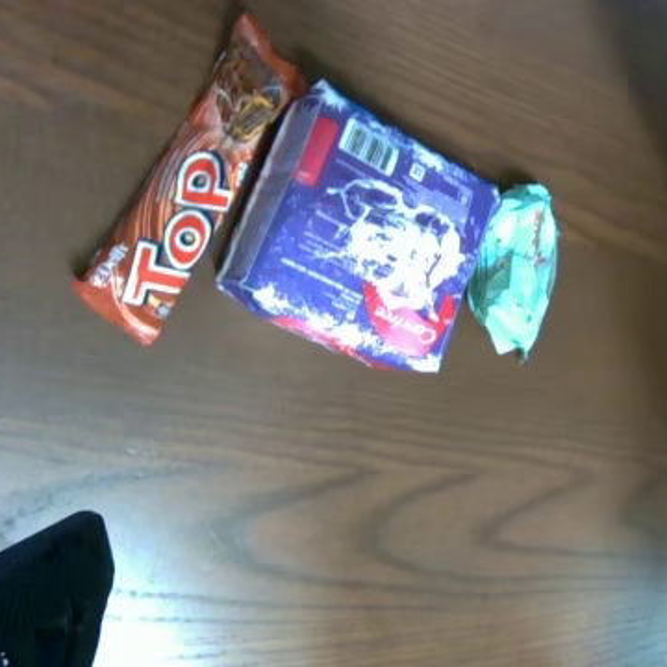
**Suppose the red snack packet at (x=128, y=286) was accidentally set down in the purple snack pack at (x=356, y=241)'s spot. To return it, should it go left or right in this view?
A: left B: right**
A

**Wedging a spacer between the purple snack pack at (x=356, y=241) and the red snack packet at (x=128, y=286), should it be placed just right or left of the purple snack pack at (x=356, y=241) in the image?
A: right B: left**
B

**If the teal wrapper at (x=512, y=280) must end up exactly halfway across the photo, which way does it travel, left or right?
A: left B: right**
A

